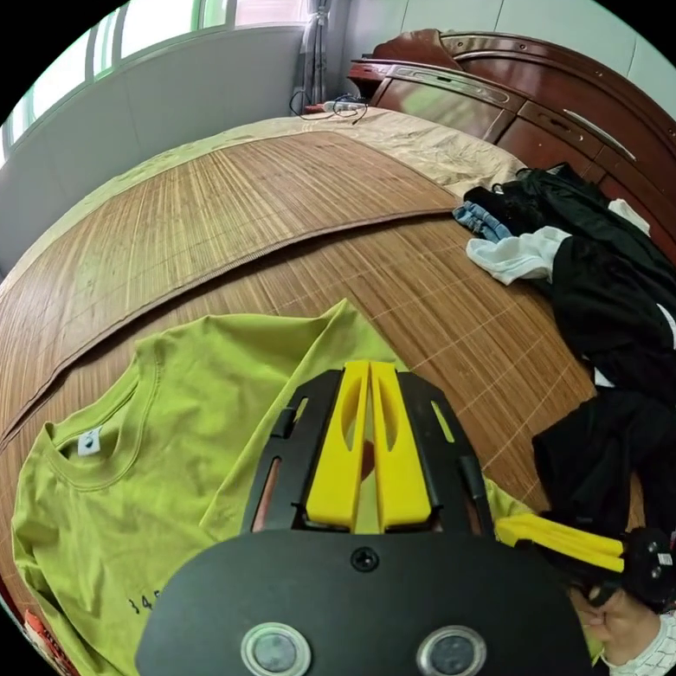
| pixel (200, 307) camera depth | 11 in. |
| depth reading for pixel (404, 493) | 2 in. |
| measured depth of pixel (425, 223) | 15 in. |
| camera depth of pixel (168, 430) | 7 in. |
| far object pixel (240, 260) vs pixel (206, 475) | Pixel (240, 260). |
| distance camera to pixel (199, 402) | 8 in. |
